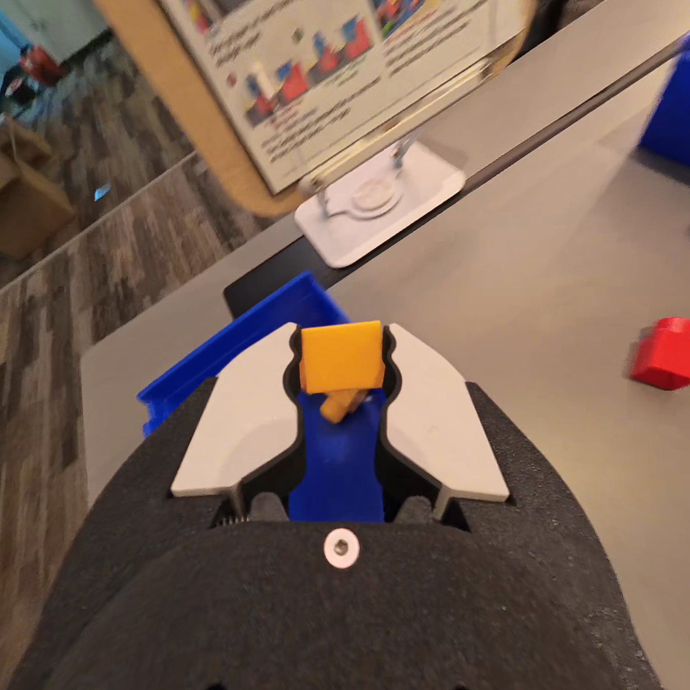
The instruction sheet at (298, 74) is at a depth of 0.244 m.
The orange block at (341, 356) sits 0.131 m from the camera.
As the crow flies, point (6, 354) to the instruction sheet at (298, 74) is 2.724 m.
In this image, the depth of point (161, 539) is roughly 0.053 m.
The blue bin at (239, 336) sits 0.303 m from the camera.
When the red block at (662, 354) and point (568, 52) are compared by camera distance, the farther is point (568, 52).
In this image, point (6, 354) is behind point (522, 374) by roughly 1.586 m.
